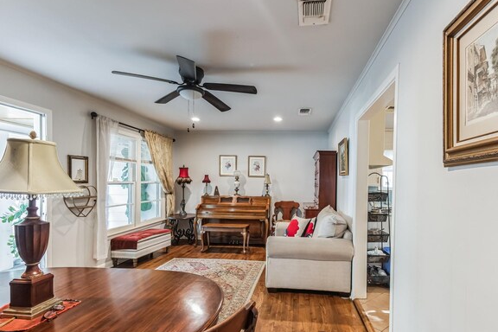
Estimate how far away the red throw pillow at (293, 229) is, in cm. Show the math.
Edges: (297, 219), (288, 236)
True size: about 28.4 cm
Size in the image = sqrt((297 - 288)^2 + (236 - 219)^2) = 19 px
Focal length: about 250 px
Distance from the camera = focal length * true size / size in the image = 250 * 28.4 / 19 = 373.7 cm
